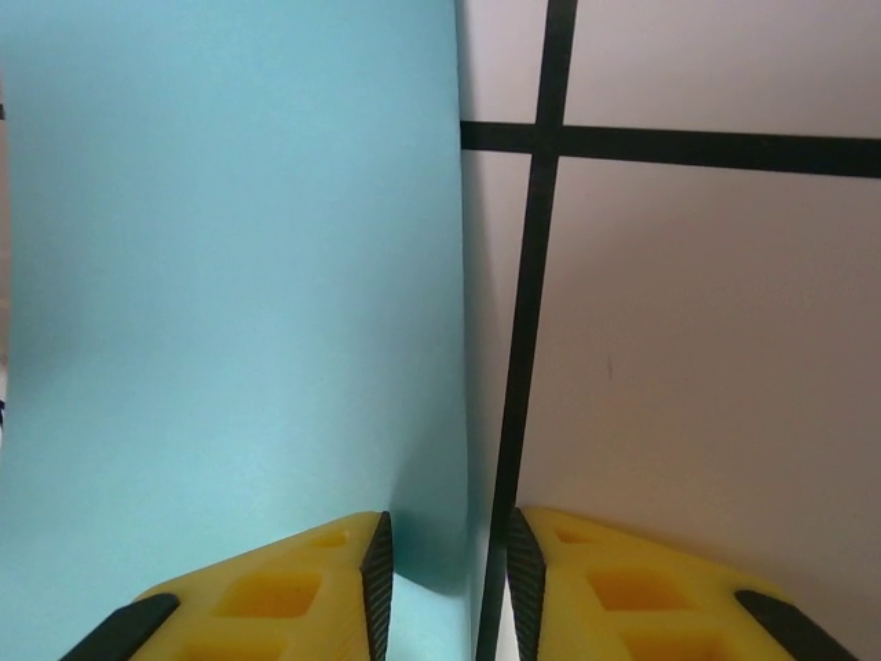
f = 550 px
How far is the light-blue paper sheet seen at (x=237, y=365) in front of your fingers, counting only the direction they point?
About 21 millimeters, forward only.
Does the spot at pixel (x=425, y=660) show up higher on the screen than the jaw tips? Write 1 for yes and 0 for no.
0.
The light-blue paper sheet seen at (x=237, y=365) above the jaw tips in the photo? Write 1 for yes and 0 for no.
1.
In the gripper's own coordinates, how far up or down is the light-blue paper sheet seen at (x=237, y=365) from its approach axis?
The gripper should go 22 millimeters up.
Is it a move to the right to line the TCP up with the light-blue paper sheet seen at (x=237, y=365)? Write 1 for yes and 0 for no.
0
